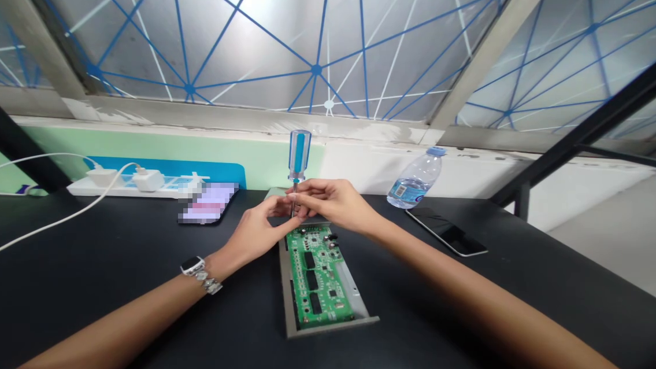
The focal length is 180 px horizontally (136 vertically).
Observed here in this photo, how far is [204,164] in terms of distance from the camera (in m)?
0.39

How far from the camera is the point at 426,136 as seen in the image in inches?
20.65

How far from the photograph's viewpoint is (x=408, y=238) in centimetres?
23.2

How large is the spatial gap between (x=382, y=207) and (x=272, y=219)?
301 mm

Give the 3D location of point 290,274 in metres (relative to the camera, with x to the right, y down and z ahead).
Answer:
(-0.052, 0.158, 0.246)

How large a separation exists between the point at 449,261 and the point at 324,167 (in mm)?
318

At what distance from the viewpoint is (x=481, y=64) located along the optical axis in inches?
16.14

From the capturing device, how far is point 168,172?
1.269 ft

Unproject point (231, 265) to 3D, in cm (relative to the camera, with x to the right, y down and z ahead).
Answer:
(-11.8, 13.0, 21.3)

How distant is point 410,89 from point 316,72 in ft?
0.73

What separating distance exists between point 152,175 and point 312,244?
361mm

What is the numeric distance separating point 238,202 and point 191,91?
0.34 m

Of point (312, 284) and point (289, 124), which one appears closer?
point (312, 284)

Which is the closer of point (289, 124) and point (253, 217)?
point (253, 217)

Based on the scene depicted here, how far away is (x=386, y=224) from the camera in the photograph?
23.9 cm

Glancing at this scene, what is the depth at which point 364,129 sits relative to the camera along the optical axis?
47.2 centimetres

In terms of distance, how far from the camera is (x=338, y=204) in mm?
236

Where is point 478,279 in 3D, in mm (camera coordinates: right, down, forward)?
(154, 131, 222)

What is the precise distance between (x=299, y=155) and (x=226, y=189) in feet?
0.99

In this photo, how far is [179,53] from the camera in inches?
11.45
